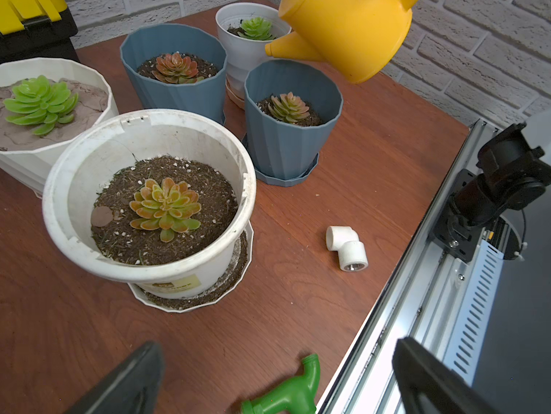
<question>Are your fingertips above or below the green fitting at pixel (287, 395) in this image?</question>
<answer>Above.</answer>
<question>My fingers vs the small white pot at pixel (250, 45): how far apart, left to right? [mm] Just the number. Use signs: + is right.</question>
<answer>-48</answer>
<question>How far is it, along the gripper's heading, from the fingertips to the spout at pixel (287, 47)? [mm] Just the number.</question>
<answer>297</answer>
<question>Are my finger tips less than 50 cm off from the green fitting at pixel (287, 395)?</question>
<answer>Yep.</answer>
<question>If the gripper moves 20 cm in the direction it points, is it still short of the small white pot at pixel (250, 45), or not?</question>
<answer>Yep.</answer>
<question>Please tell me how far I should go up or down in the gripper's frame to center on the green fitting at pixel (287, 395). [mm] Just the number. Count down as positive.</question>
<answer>187</answer>
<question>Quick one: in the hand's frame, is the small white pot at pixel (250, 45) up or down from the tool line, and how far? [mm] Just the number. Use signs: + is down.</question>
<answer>-127</answer>
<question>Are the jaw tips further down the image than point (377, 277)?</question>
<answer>Yep.</answer>
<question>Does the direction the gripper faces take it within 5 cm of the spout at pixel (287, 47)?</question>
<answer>Nope.</answer>
